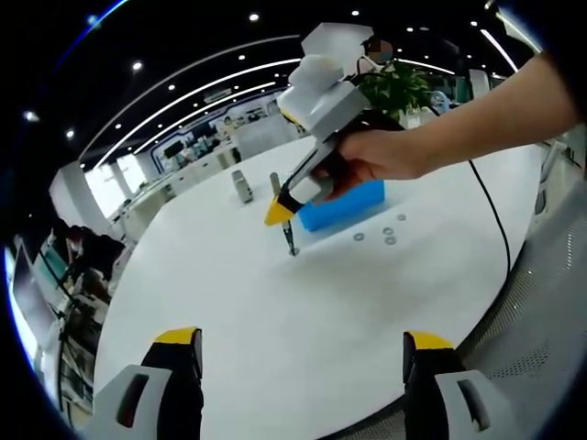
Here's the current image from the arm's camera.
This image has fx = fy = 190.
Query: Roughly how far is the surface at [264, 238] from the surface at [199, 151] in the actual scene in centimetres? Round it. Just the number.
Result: 546
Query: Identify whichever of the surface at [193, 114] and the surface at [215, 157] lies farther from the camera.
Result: surface at [193, 114]
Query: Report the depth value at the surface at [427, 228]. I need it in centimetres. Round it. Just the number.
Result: 25
